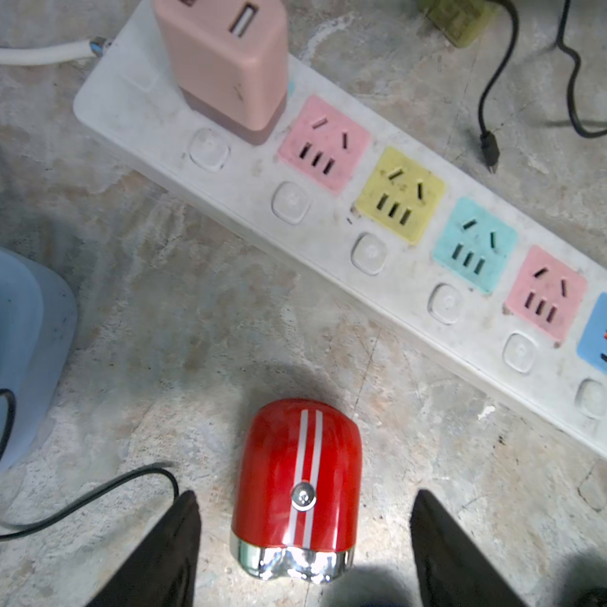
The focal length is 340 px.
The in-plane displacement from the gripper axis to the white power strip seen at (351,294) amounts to 21 millimeters right and 23 millimeters up.
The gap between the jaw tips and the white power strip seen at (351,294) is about 86 millimeters.
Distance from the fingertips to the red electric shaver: 53 millimeters.
